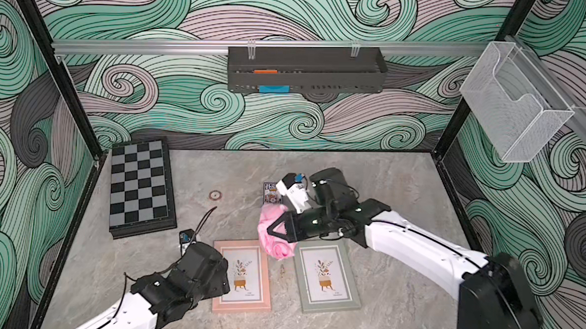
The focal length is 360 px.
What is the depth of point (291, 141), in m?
1.24
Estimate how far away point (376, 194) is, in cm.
112.1
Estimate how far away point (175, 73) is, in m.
1.06
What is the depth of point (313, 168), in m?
1.20
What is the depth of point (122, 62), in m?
1.03
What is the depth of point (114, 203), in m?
1.06
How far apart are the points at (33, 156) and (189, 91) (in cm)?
46.4
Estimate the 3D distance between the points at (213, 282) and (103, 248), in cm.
42.4
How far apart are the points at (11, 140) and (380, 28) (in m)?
0.95
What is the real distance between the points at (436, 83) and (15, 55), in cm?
114.0
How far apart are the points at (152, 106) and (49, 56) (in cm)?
30.4
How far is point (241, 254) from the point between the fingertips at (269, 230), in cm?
17.7
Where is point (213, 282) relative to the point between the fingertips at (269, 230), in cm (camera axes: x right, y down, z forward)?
-11.8, 9.4, -10.0
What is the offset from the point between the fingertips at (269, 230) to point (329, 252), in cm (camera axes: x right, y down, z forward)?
16.7, 7.8, 12.5
